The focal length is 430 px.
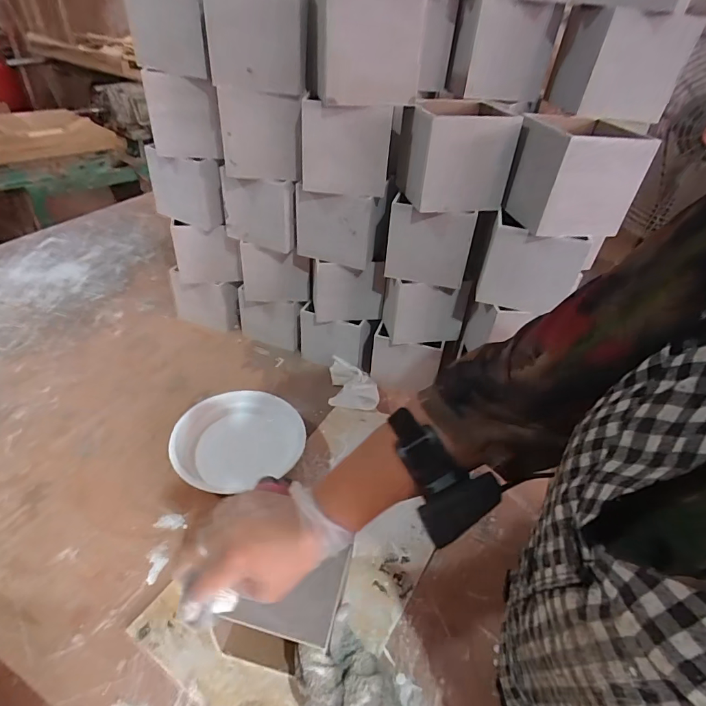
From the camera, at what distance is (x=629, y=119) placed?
0.54m

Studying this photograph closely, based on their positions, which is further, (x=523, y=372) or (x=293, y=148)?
(x=293, y=148)

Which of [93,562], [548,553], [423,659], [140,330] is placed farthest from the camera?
[140,330]

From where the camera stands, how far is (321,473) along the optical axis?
0.60 m

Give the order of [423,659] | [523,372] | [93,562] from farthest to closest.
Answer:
[93,562] > [423,659] > [523,372]

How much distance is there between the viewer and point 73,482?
1.887 feet

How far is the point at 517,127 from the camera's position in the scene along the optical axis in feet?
1.64

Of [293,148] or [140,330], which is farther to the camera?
[140,330]

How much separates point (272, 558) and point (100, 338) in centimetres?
64.9

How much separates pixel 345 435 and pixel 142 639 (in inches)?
13.42

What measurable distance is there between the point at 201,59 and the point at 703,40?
24.65 inches

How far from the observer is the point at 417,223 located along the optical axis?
0.57 metres

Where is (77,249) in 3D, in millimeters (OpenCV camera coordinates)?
(-663, -250, 1037)

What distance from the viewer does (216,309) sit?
33.45 inches

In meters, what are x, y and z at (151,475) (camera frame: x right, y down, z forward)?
(-0.277, 0.168, 0.593)

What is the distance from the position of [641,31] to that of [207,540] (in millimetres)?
677

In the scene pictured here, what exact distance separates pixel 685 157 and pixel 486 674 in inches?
23.76

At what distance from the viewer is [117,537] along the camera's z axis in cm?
52.9

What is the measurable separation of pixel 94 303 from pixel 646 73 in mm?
982

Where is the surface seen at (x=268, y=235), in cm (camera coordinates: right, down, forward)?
(-13.1, -18.2, 66.8)

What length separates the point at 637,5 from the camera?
461mm

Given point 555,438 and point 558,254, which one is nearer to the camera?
point 555,438

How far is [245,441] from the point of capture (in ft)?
2.06
